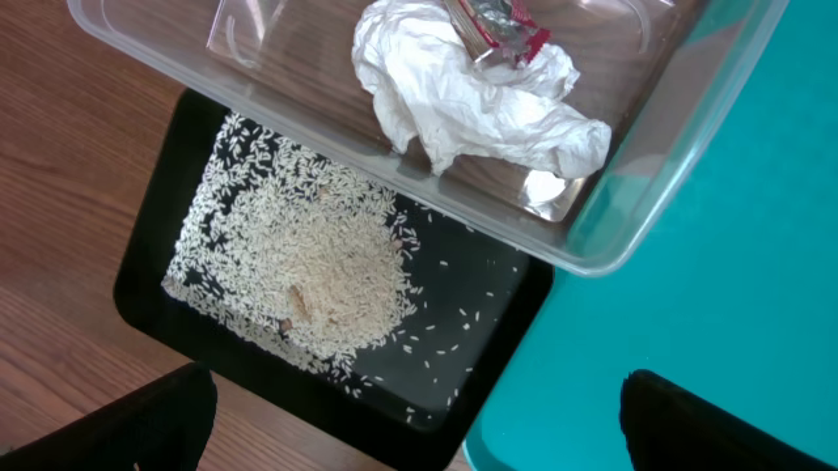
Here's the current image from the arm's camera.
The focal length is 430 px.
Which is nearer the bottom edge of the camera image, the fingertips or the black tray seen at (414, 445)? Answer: the black tray seen at (414, 445)
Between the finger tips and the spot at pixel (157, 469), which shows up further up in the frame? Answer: the finger tips
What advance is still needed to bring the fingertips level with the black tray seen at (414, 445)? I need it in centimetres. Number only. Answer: 14.8
